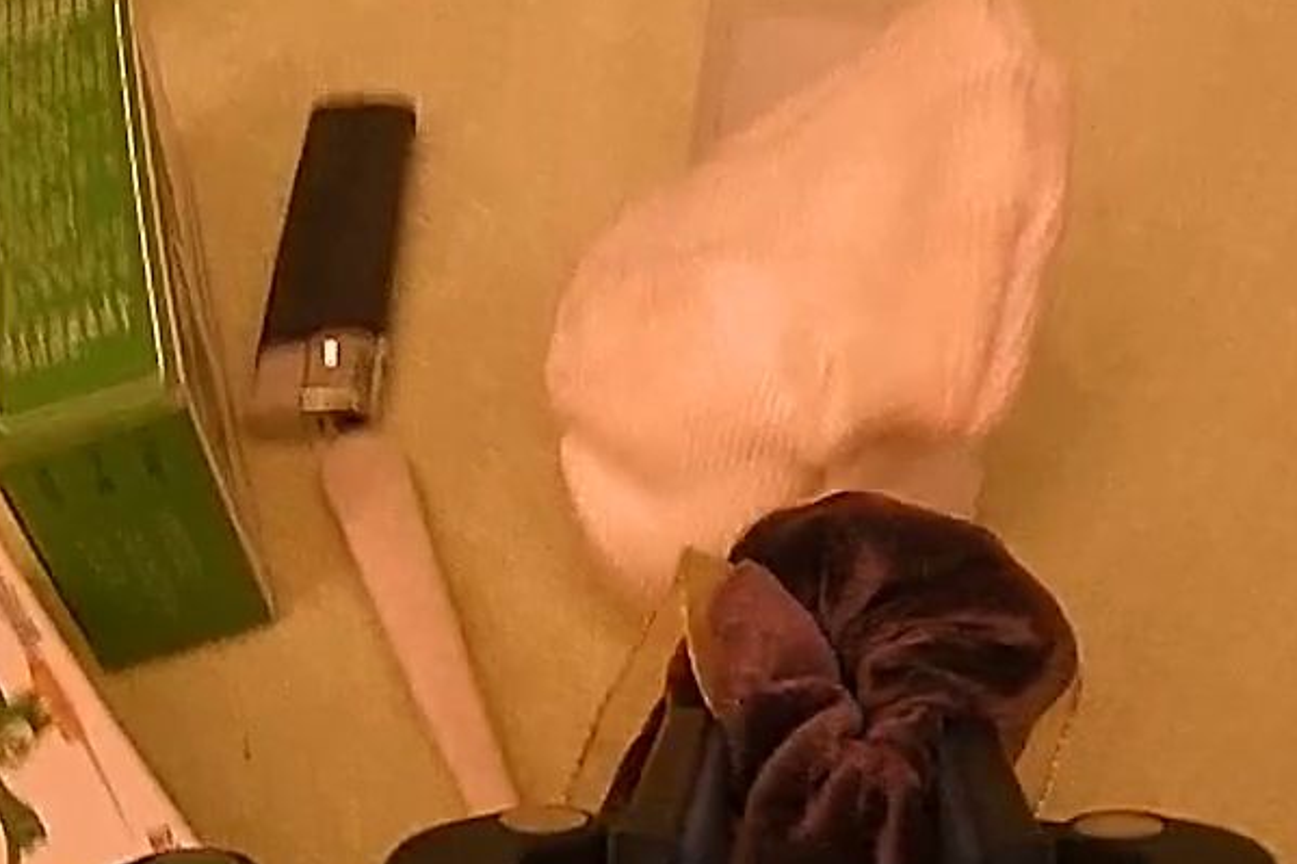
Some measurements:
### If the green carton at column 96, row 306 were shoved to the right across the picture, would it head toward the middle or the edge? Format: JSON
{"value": "the middle"}

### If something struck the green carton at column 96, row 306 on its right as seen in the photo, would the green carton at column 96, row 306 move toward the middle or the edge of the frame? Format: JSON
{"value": "the edge"}

